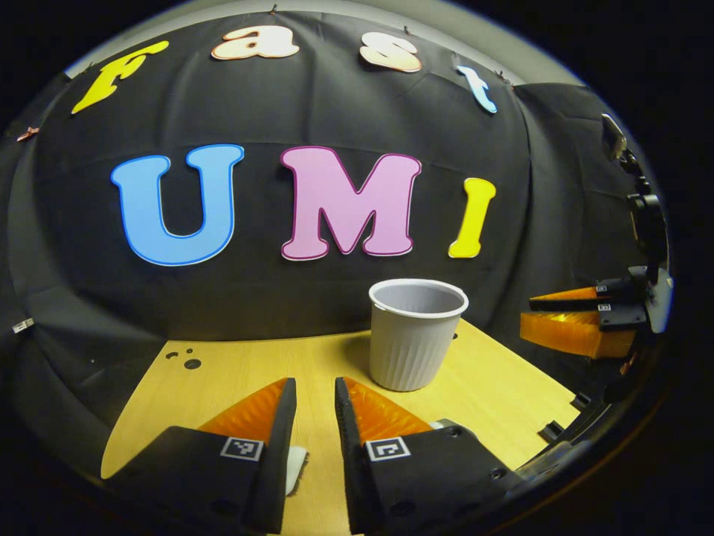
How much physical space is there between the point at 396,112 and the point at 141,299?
0.861 m

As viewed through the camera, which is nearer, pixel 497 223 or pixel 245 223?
pixel 245 223

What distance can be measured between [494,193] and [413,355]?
63.0 centimetres

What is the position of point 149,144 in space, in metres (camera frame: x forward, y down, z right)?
(0.303, -0.325, -0.436)

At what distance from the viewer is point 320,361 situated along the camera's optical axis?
58.4 centimetres

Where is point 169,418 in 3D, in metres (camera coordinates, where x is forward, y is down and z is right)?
(0.283, 0.367, -0.372)

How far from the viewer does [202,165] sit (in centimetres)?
37.4

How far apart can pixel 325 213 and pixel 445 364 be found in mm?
548

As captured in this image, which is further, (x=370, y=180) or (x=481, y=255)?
(x=481, y=255)

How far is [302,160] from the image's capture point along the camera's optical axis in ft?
1.492

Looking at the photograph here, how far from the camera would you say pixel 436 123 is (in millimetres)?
516

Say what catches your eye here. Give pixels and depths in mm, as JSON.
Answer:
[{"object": "grey garbage bin", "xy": [414, 334], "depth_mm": 406}, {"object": "yellow table", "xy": [489, 394], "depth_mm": 452}]

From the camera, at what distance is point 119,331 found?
0.397 metres

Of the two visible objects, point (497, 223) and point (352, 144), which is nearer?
point (352, 144)

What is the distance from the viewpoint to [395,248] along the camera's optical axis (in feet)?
1.977

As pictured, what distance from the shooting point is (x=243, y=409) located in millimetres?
88

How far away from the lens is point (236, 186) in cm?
42.8

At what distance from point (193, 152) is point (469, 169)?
71.8cm
